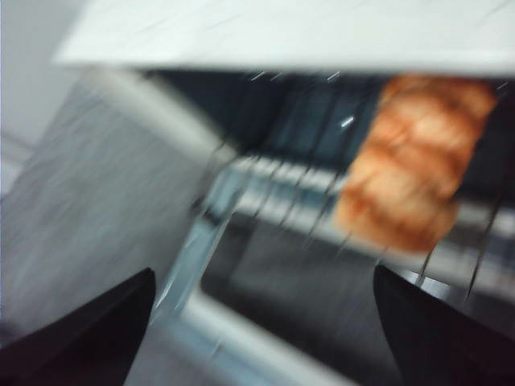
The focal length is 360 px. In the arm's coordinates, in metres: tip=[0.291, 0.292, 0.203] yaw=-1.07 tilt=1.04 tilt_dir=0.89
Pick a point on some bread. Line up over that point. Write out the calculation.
Bread: at (396, 204)
Spot straight below the gripper: (404, 350)
Offset right in the image ≈ 0.037 m, after correcting for the viewing angle (in raw pixels, the point is left of the landing spot)
Offset up in the image ≈ 0.044 m
Image right, in the arm's axes = (cos(yaw), sin(yaw)) = (cos(-1.07), sin(-1.07)) = (0.480, -0.877)
Image up, in the arm's axes = (-sin(yaw), cos(yaw)) = (0.877, 0.480)
Move = offset right · image right + offset up · image up = 0.037 · (0.480, -0.877) + 0.044 · (0.877, 0.480) = (0.056, -0.011) m
Goal = tip + move = (0.291, 0.292) + (0.056, -0.011) = (0.347, 0.281) m
Distance to move = √(0.056² + (-0.011)²) = 0.057 m
Lined up before the move (within 0.02 m)? 0.057 ≥ 0.02, so no
